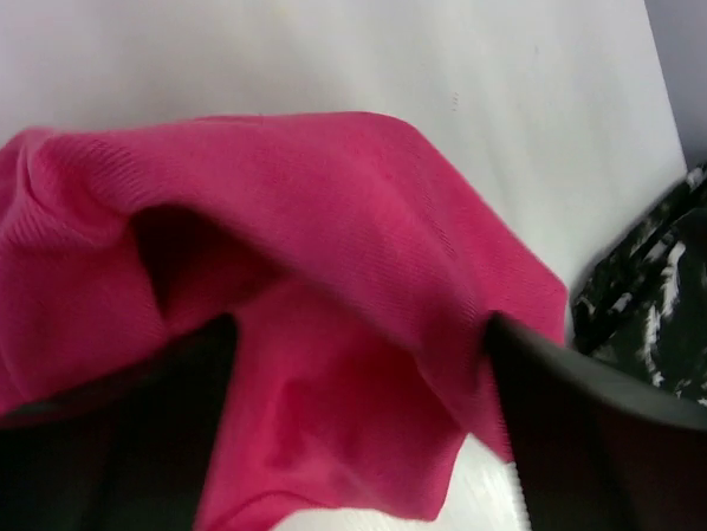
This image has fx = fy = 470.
- Need the camera-distance difference: the surface at <456, 515> minus the surface at <339, 199>.
A) 5.3 centimeters B) 47.0 centimeters C) 22.6 centimeters D) 10.9 centimeters
- C)
- Of the two, the surface at <576, 455> and the surface at <425, 363>, which one is farther back?
A) the surface at <576, 455> B) the surface at <425, 363>
- B)
- need distance the surface at <443, 377> to the surface at <486, 368>
(Unit: centimetres)
- 1.4 centimeters
- What's the camera's distance to the surface at <252, 500>?
A) 5.2 centimeters B) 22.9 centimeters C) 10.9 centimeters
- B)
- Quick check: how far is the surface at <252, 500> from the surface at <339, 199>?
A) 9.4 centimeters B) 33.8 centimeters C) 63.9 centimeters D) 17.9 centimeters
- D)
- If I'm looking through this camera, how far away is the surface at <443, 377>?
A) 8.7 centimeters B) 23.6 centimeters C) 14.3 centimeters
- C)
- What distance separates the surface at <486, 368> from the camera?
A) 14.3 centimeters B) 7.6 centimeters C) 50.6 centimeters D) 26.9 centimeters
- A)
